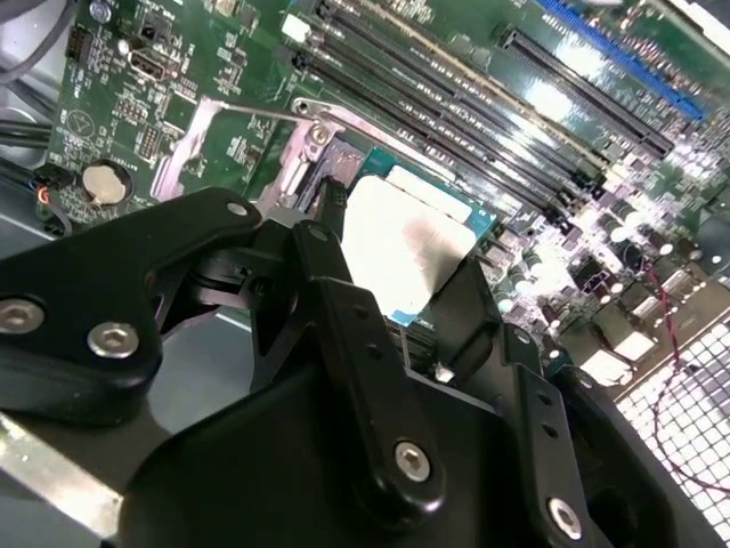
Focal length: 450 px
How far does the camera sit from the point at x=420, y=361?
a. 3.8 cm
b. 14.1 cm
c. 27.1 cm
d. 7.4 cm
c.
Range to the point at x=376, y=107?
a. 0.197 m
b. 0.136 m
a.
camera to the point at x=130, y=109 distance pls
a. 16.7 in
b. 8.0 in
b.
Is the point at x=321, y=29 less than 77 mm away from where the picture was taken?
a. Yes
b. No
b.
